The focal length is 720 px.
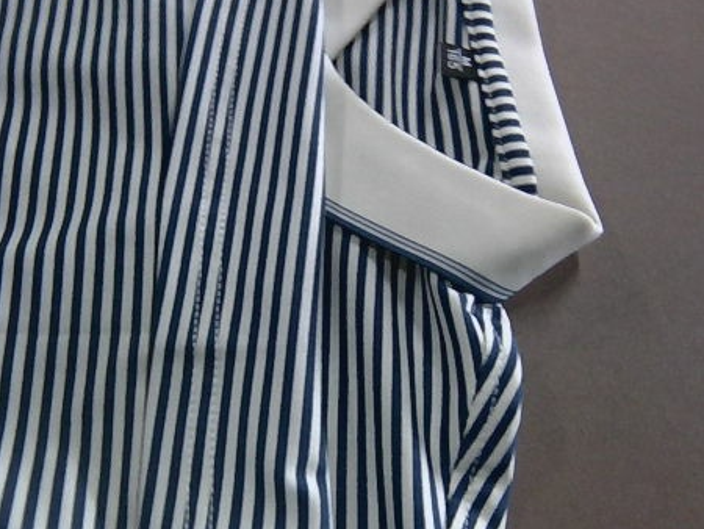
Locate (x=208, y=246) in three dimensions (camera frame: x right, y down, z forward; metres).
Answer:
(-0.046, -0.006, 0.230)

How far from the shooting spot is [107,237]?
230 millimetres

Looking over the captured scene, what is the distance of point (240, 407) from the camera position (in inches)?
8.20

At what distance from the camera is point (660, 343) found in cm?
24.3

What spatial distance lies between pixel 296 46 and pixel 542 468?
0.17m

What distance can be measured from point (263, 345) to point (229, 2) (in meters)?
0.14

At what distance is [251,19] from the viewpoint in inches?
10.79

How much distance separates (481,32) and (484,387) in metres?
0.14

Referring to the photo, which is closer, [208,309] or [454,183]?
[208,309]

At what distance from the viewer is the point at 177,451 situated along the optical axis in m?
0.20

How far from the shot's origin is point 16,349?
21.1 cm

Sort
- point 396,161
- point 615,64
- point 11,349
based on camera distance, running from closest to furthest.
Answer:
point 11,349, point 396,161, point 615,64

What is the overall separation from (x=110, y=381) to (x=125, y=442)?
0.02m

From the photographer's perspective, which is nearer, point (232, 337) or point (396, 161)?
point (232, 337)

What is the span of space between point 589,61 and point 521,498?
17.4cm

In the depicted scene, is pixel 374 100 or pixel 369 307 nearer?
pixel 369 307

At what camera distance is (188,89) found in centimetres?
25.4

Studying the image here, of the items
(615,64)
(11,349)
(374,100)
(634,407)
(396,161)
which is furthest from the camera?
(615,64)

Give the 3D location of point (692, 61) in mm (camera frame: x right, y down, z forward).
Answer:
(134, -80, 301)

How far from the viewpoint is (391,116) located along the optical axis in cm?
26.9

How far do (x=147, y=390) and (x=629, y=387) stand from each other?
5.90 inches

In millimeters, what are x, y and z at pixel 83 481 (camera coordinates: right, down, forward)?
(-75, 61, 195)

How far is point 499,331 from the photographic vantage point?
22.7cm
